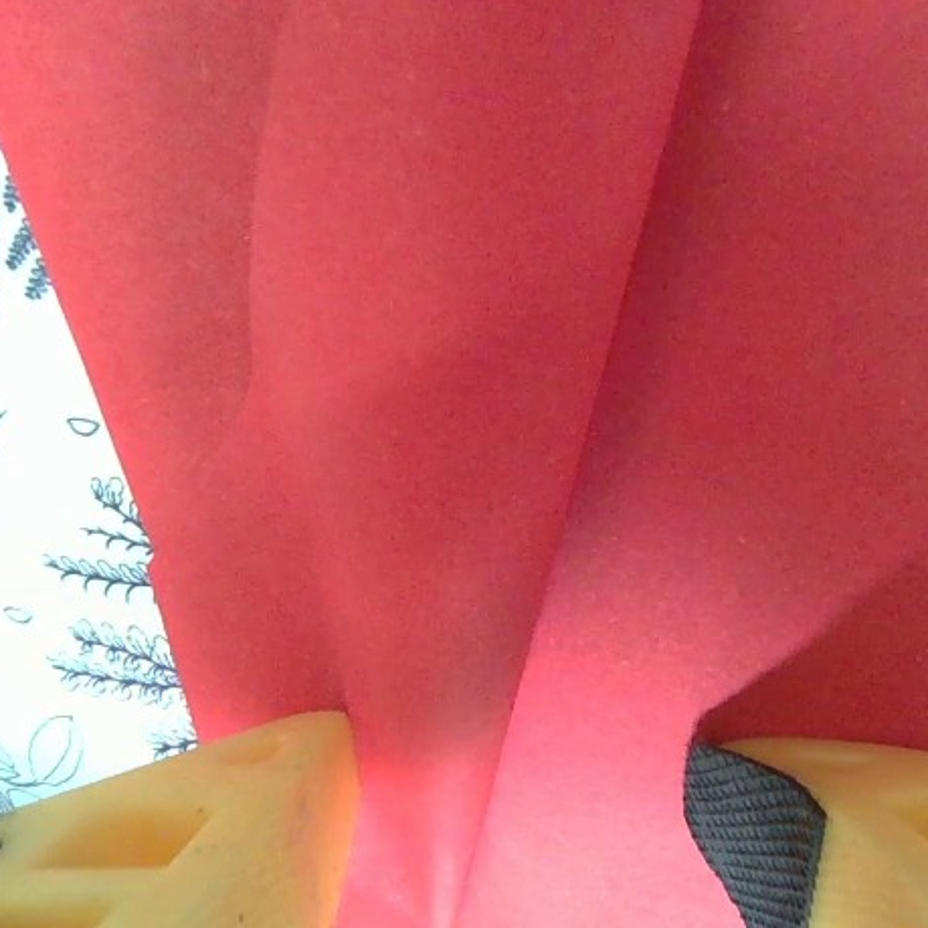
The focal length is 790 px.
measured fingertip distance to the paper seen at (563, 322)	2.1in
